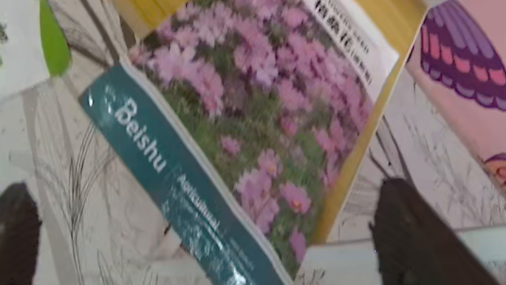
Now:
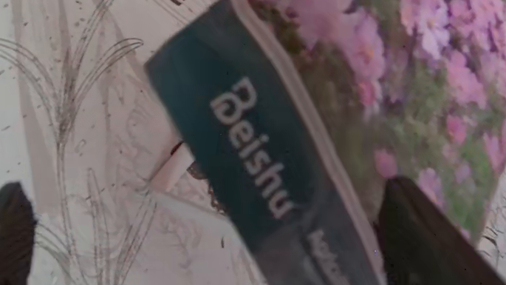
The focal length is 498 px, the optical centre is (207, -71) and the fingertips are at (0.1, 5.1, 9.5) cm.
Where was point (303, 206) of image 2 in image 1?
[172, 164]
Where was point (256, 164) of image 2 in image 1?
[143, 143]
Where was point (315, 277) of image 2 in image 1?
[186, 204]
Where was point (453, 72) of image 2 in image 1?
[283, 91]
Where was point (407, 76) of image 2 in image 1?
[245, 96]
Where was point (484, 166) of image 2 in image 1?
[315, 148]
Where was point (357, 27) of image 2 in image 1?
[199, 69]
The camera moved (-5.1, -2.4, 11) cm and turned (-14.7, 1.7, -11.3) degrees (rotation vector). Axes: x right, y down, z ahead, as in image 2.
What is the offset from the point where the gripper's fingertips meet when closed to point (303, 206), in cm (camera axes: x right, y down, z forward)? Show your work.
Match in image 1: (172, 164)
Lens distortion: small
Corrected for the turn = (172, 164) rotated by (14.7, -1.7, 11.3) degrees = (130, 12)
Shift in y = 12 - 206 = -194 px
Pixels from centre = 12 - (-71) = 83 px
Depth = (focal length * move down - pixels from centre * move ahead) / shift = (498 * (-2.4) - 83 * 11) / (-194) = (-1195.2 - 913) / (-194) = -2108.2 / (-194) = 10.9 cm
Right of the camera ~ 2.1 cm
Down from the camera ~ 5.7 cm
From the fingertips = (right, down, depth) - fingertips = (2.1, 5.7, 10.9) - (0.1, 5.1, 9.5) = (2.0, 0.6, 1.4) cm
Between the fingers? maybe
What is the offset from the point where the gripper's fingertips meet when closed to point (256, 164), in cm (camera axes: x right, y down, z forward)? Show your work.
Match in image 1: (143, 143)
Lens distortion: small
Corrected for the turn = (143, 143) rotated by (14.7, -1.7, 11.3) degrees = (107, -11)
Shift in y = -11 - 164 = -175 px
Pixels from centre = -11 - (-71) = 60 px
Depth = (focal length * move down - pixels from centre * move ahead) / shift = (498 * (-2.4) - 60 * 11) / (-175) = (-1195.2 - 660) / (-175) = -1855.2 / (-175) = 10.6 cm
Right of the camera ~ 1.1 cm
Down from the camera ~ 4.7 cm
From the fingertips = (right, down, depth) - fingertips = (1.1, 4.7, 10.6) - (0.1, 5.1, 9.5) = (1.0, -0.4, 1.1) cm
Between the fingers? maybe
